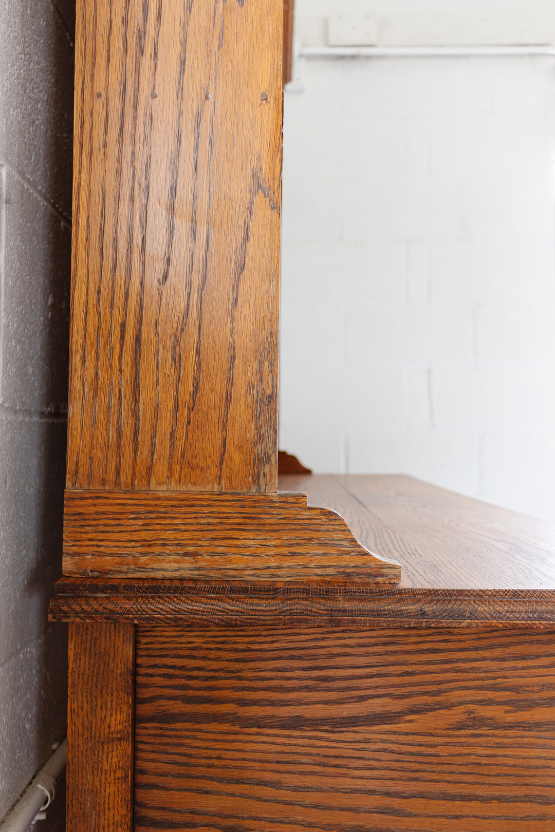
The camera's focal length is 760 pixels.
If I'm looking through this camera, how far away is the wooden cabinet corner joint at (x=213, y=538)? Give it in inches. 27.1 inches
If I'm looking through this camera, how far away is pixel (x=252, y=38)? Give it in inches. 27.9 inches
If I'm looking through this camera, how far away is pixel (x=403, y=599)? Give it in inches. 26.0 inches
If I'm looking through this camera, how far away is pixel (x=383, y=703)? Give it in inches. 26.6 inches
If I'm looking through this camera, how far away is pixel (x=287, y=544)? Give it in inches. 27.0 inches
